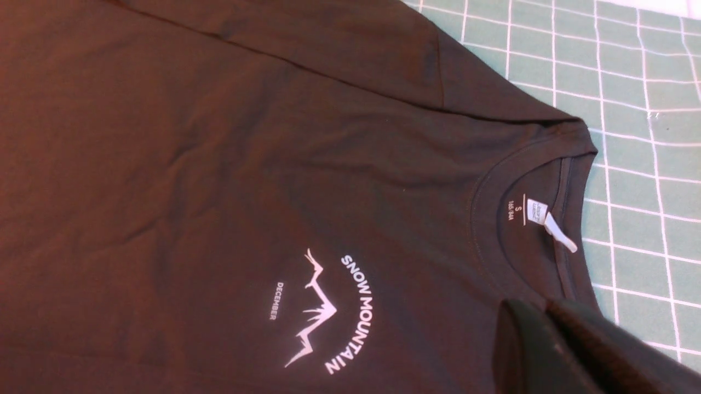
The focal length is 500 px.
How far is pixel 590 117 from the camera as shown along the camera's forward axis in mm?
488

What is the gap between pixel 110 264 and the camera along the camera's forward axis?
0.38 m

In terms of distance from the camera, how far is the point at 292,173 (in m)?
0.42

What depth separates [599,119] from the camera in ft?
1.60

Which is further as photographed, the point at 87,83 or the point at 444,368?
the point at 87,83

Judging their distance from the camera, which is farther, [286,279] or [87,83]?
[87,83]

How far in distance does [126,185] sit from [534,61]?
0.41 m

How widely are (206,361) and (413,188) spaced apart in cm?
21.3

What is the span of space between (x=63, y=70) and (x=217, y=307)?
0.27 meters

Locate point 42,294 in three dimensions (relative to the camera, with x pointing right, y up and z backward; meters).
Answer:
(-0.230, -0.064, -0.361)

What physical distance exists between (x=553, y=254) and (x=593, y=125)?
156 millimetres

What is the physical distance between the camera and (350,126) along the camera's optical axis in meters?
0.45

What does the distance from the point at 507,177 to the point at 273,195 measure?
205 mm

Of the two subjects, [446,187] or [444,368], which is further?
[446,187]

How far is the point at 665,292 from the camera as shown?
412mm

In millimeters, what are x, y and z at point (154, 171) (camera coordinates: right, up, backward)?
(-171, 29, -412)

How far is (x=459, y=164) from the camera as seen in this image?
1.454 ft

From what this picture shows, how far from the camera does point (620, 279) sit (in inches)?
16.30

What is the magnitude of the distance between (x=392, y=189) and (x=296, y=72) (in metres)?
0.15

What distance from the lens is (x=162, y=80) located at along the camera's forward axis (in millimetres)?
454

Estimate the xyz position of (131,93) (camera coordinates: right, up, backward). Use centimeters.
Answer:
(-20.4, 10.0, -44.4)
